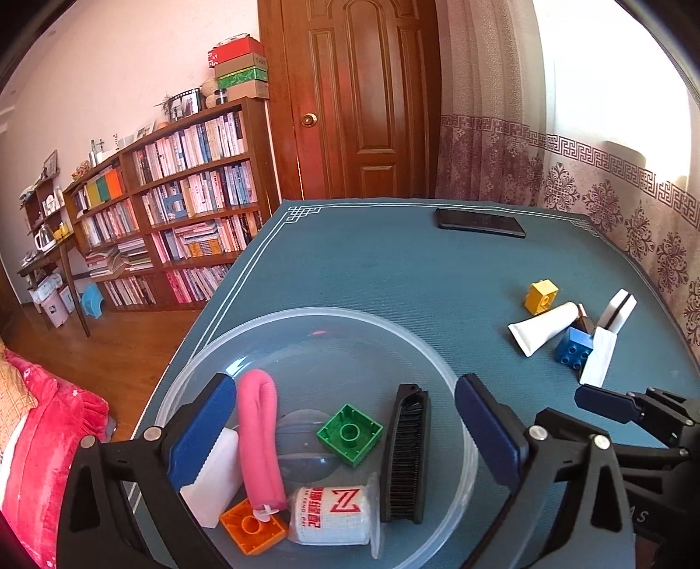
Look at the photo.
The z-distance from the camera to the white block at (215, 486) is 11.7 cm.
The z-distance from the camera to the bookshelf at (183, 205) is 116.1 cm.
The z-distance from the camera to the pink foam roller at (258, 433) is 15.2 cm.
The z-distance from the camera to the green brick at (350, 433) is 16.1 cm.
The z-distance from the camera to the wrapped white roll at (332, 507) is 10.8 cm.
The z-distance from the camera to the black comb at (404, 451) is 14.8 cm.
